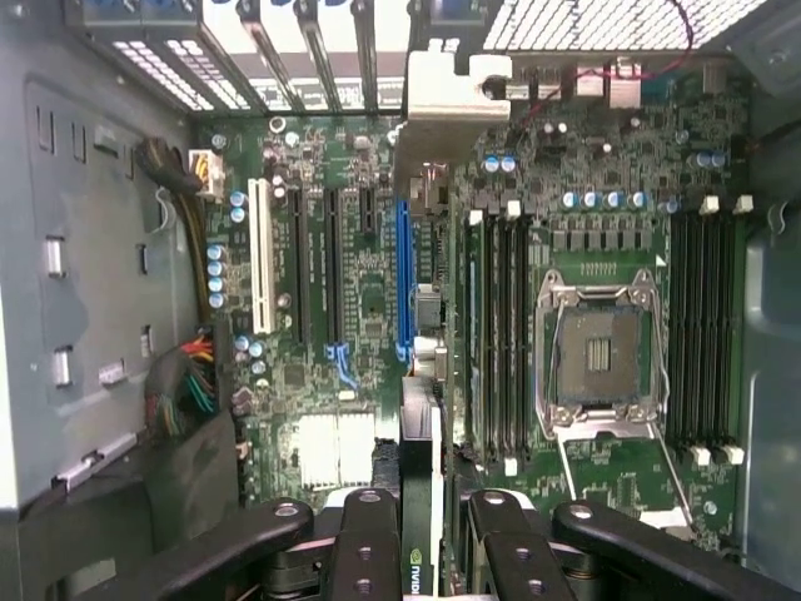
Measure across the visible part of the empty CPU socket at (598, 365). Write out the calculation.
Real span ≈ 8.1 cm
Edges: (598, 284), (598, 418)
Span in pixels = 418 − 284 = 134 px
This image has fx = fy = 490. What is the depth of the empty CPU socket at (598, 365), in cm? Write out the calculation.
Distance from the camera = focal length × real span / span in pixels = 490 × 8.1 / 134 = 29.6 cm
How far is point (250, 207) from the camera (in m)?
0.27
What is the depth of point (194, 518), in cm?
21.7
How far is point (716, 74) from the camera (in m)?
0.26
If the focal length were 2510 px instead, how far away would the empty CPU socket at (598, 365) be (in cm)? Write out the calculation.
Distance from the camera = focal length × real span / span in pixels = 2510 × 8.1 / 134 = 151.7 cm
